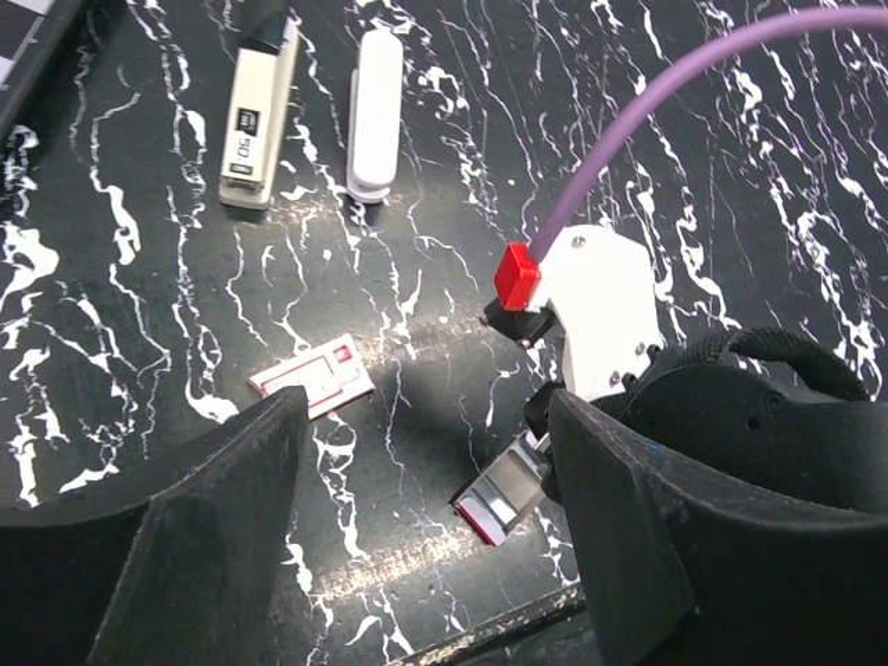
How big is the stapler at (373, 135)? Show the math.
Actual span ≈ 11.3 cm
Edge pixels: (370, 203), (379, 30)
Span in the image = √((379 - 370)² + (203 - 30)²) = 173 px
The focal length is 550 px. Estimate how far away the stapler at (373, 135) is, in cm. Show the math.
Depth = focal length · actual span / span in the image = 550 · 11.3 / 173 = 35.9 cm
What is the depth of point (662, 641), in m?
0.081
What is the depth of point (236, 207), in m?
0.357
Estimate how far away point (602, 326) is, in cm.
20.8
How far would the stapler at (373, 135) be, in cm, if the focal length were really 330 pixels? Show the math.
Depth = focal length · actual span / span in the image = 330 · 11.3 / 173 = 21.6 cm
